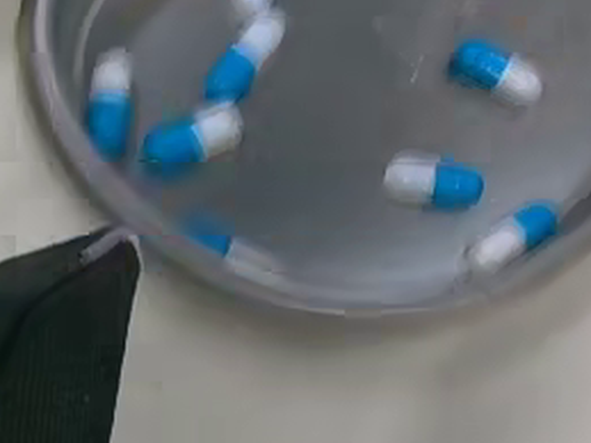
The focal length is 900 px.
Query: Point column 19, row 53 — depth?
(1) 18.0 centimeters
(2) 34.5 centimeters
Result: 1
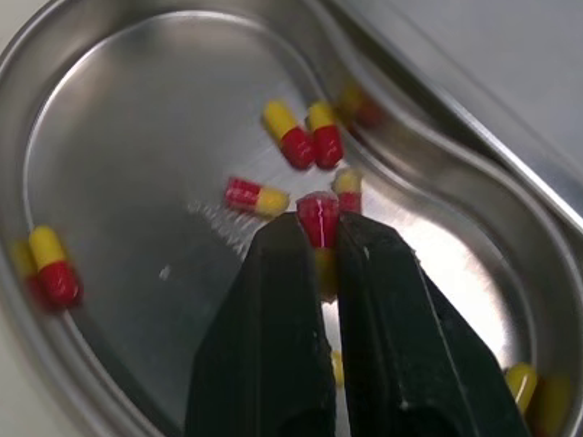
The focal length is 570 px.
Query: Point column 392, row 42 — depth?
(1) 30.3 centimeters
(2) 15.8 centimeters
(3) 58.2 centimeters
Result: 2
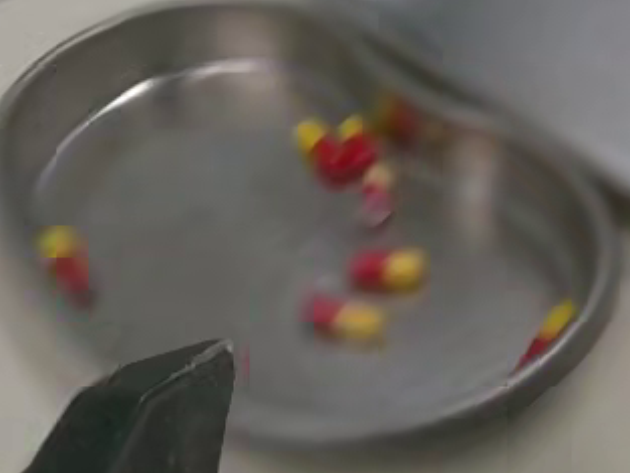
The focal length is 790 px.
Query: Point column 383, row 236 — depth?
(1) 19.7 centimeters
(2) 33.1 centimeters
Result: 1
